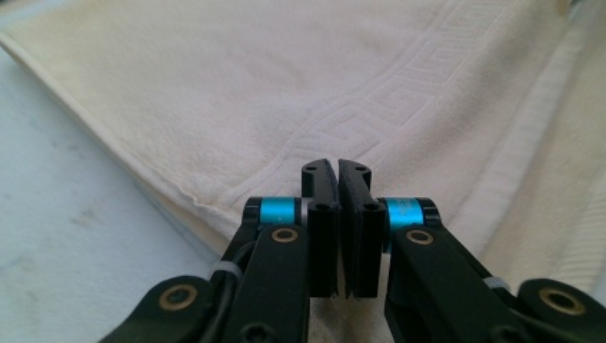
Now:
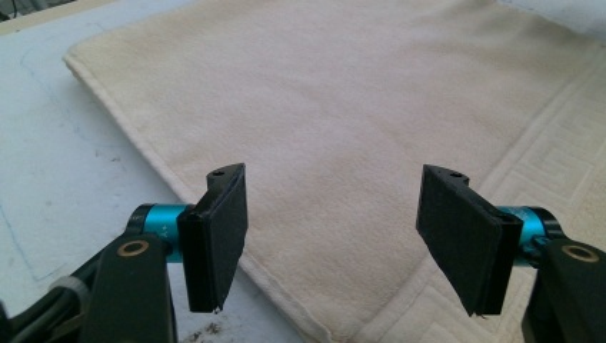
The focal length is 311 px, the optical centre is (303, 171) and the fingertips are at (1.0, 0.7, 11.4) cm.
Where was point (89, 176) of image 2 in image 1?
[46, 166]
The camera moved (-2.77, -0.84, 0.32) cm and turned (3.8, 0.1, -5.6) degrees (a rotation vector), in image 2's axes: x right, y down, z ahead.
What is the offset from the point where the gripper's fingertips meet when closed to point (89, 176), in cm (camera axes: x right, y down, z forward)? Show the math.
Same point in image 1: (46, 166)
Lens distortion: small
Without the rotation = (46, 166) rotated by (-3.8, -0.1, 5.6) degrees = (46, 162)
Parallax in x = 46 - 89 = -43 px
Pixels from centre = 46 - 303 = -257 px
Depth = (focal length × move right - pixels from centre × move ahead) / parallax = (311 × (-2.77) - (-257) × 0.32) / (-43) = (-861.47 - (-82.24)) / (-43) = -779.23 / (-43) = 18.1 cm
Right of the camera = (x - centre x) × depth / focal length = (89 - 303) × 18.1 / 311 = -12.5 cm
Down from the camera = (y - centre y) × depth / focal length = (176 - 171) × 18.1 / 311 = 0.3 cm
From the fingertips = (right, down, depth) - fingertips = (-12.5, 0.3, 18.1) - (1.0, 0.7, 11.4) = (-13.5, -0.4, 6.7) cm
If I closed now, would that point be between the fingertips? no
